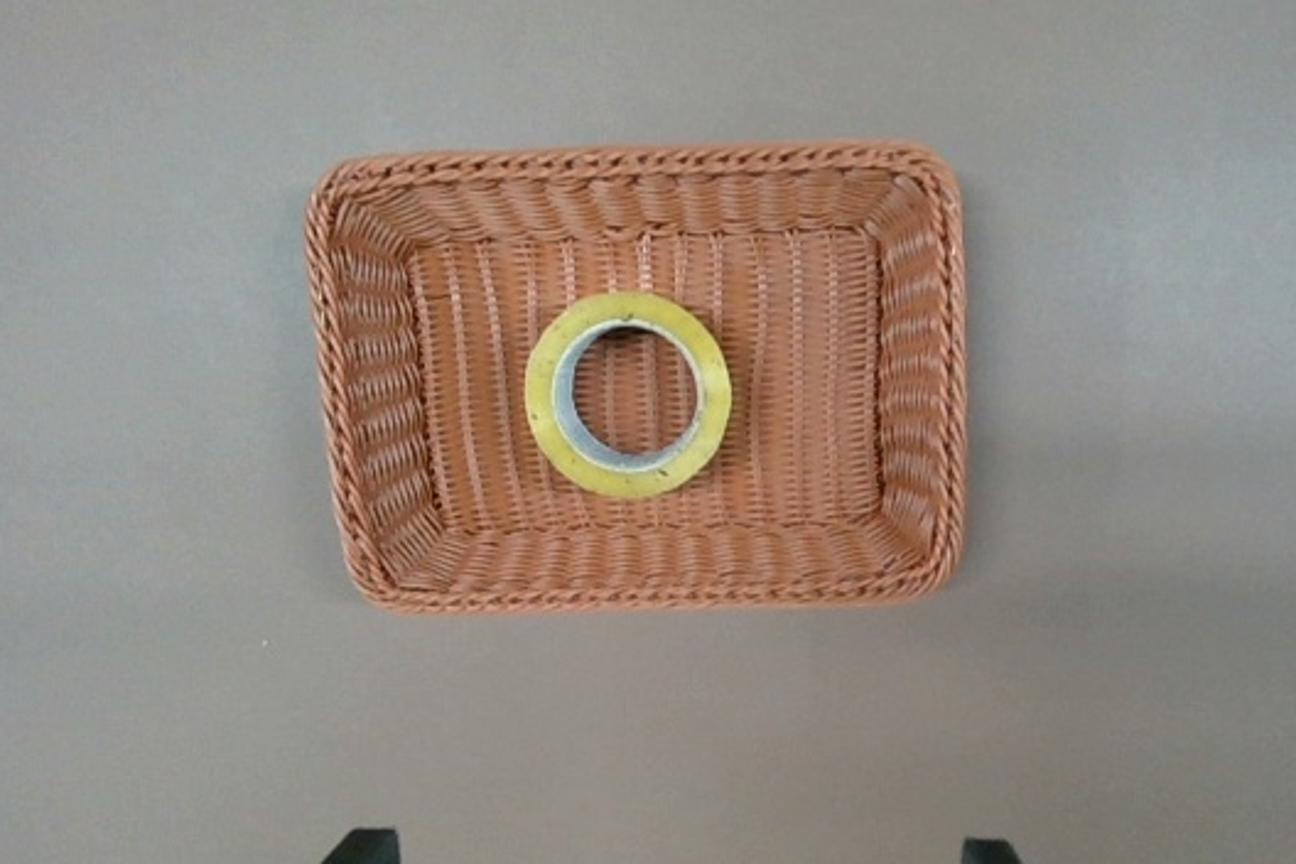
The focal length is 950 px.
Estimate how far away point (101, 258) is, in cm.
55.5
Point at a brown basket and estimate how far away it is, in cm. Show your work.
Pixel: (813, 251)
Edge pixels: (322, 383), (963, 370)
Size in the image = √((963 - 322)² + (383 - 370)²) = 641 px
Real size ≈ 34.4 cm
Distance from the camera = focal length · real size / size in the image = 950 · 34.4 / 641 = 51.0 cm
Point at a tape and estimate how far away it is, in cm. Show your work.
Pixel: (600, 470)
Edge pixels: (526, 395), (730, 395)
Size in the image = 730 - 526 = 204 px
Real size ≈ 11.1 cm
Distance from the camera = focal length · real size / size in the image = 950 · 11.1 / 204 = 51.7 cm
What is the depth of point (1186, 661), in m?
0.609
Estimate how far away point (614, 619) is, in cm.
60.1
